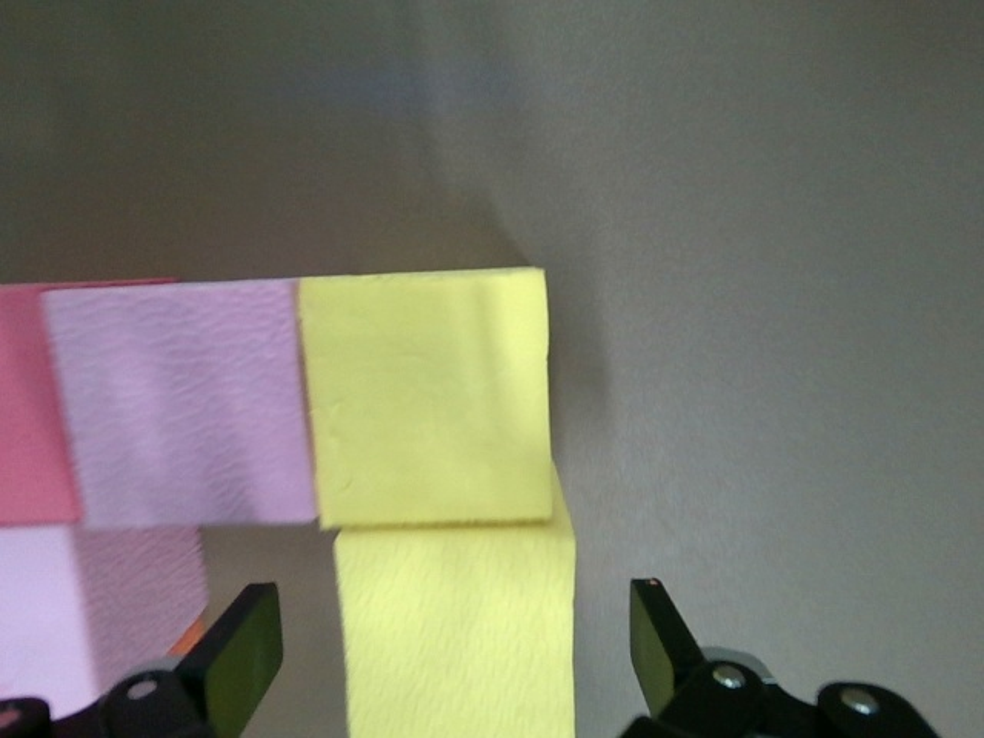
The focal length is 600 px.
The pale pink block near (x=177, y=405) is the target. How far do I shift sideways and vertically to align (cm)? left: 6.4 centimeters, up: 5.4 centimeters
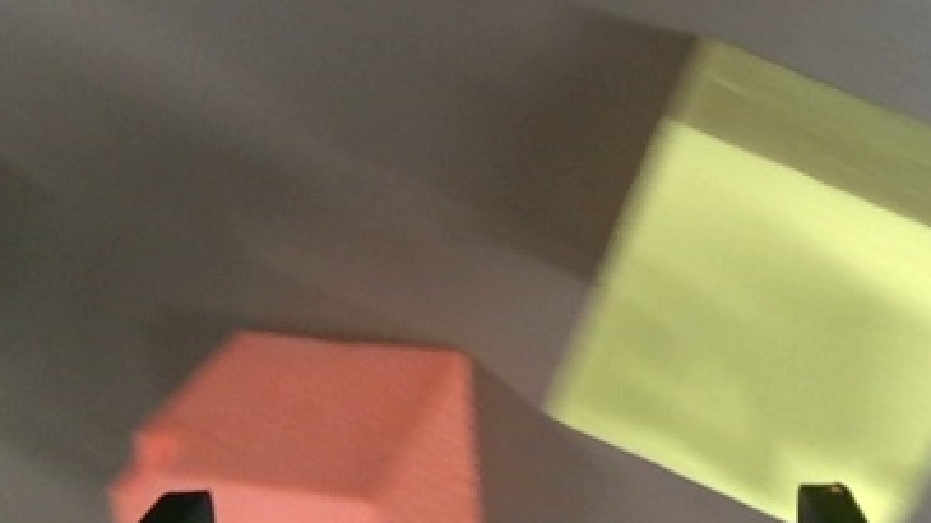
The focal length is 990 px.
The yellow cube near (x=799, y=317) is the target. How far do I shift sideways and vertically to align (cm)? right: 4.6 centimeters, up: 3.3 centimeters
